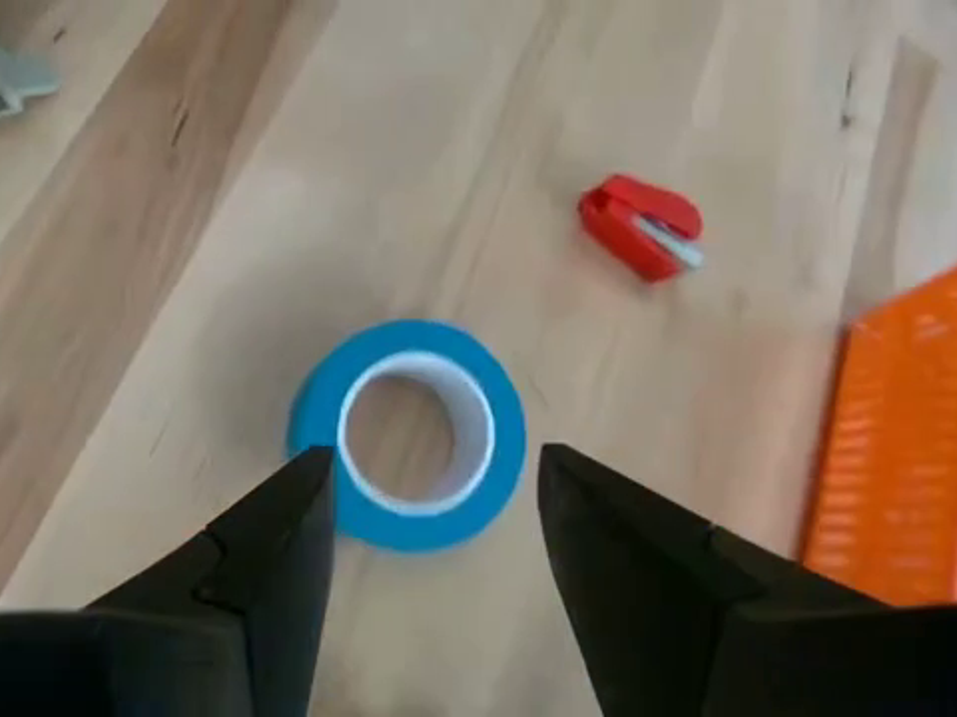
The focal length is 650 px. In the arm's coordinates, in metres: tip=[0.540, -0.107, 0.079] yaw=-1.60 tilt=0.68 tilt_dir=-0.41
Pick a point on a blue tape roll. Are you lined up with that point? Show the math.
Blue tape roll: pixel (427, 351)
Going straight down, the gripper lands at: (364, 490)
Gap right in the image ≈ 0.017 m
Gap up in the image ≈ 0.037 m
Image right, in the arm's axes = (cos(yaw), sin(yaw)) = (cos(-1.60), sin(-1.60)) = (-0.029, -1.000)
Image up, in the arm's axes = (-sin(yaw), cos(yaw)) = (1.000, -0.029)
Move = gap right · image right + gap up · image up = 0.017 · (-0.029, -1.000) + 0.037 · (1.000, -0.029) = (0.037, -0.018) m
Goal = tip + move = (0.540, -0.107) + (0.037, -0.018) = (0.577, -0.125) m
Distance to move = √(0.037² + (-0.018)²) = 0.041 m
Lined up (within 0.02 m)? 0.041 ≥ 0.02, so no
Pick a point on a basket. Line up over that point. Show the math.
Basket: pixel (906, 524)
Going straight down, the gripper lands at: (364, 490)
Gap right in the image ≈ 0.161 m
Gap up in the image ≈ -0.007 m
Image right, in the arm's axes = (cos(yaw), sin(yaw)) = (cos(-1.60), sin(-1.60)) = (-0.029, -1.000)
Image up, in the arm's axes = (-sin(yaw), cos(yaw)) = (1.000, -0.029)
Move = gap right · image right + gap up · image up = 0.161 · (-0.029, -1.000) + (-0.007) · (1.000, -0.029) = (-0.012, -0.161) m
Goal = tip + move = (0.540, -0.107) + (-0.012, -0.161) = (0.528, -0.268) m
Distance to move = √((-0.012)² + (-0.161)²) = 0.161 m
Lined up before the move (within 0.02 m)? 0.161 ≥ 0.02, so no
